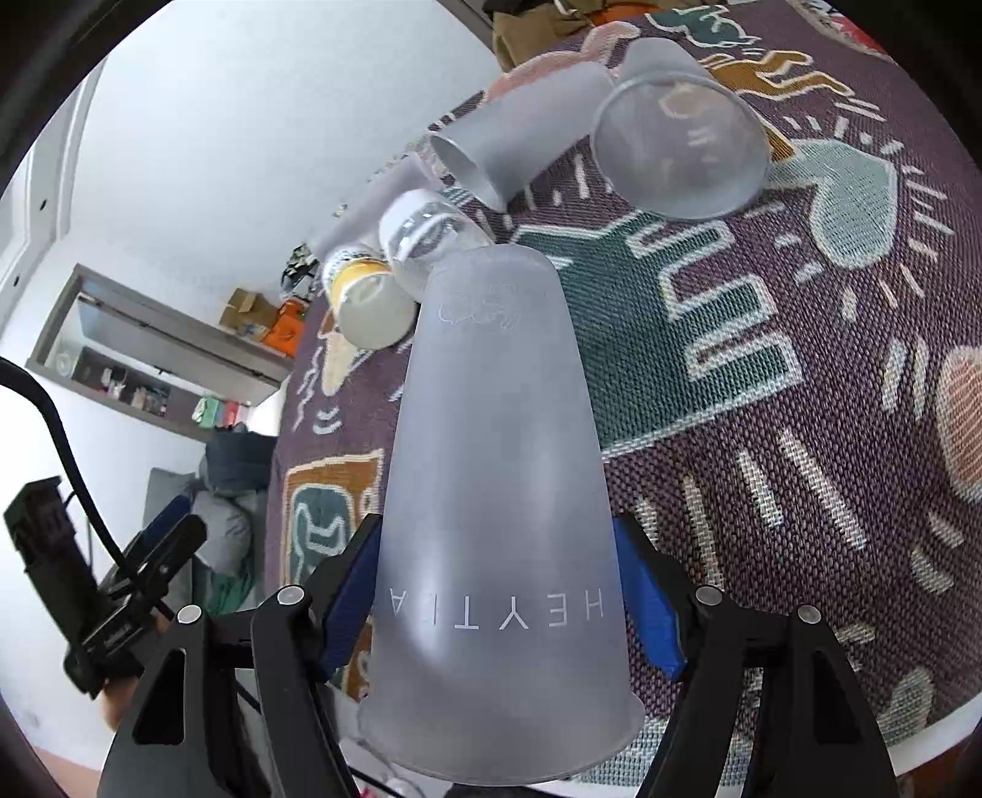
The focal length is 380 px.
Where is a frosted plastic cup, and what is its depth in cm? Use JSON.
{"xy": [499, 669], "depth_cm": 6.9}
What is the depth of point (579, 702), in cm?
6.5
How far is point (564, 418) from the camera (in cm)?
10.5
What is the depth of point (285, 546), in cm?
32.4
